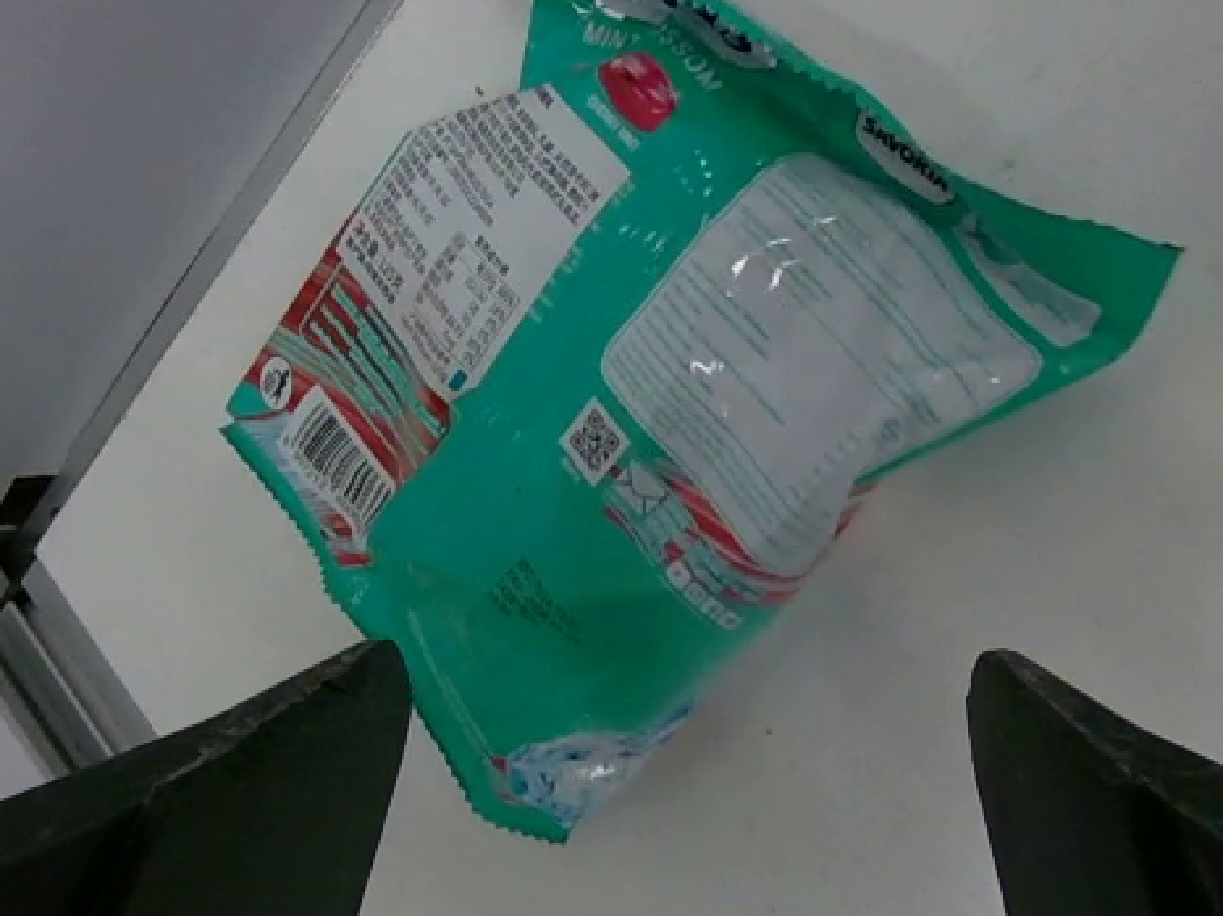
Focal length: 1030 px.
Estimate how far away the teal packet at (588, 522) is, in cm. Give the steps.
Real size: about 15.4 cm
Endpoints: (450, 762), (845, 81)
Size in the image = sqrt((845 - 450)^2 + (762 - 81)^2) = 787 px
Distance = focal length * real size / size in the image = 1030 * 15.4 / 787 = 20.2 cm
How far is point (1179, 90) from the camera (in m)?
0.168
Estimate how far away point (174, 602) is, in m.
0.275
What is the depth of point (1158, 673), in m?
0.180
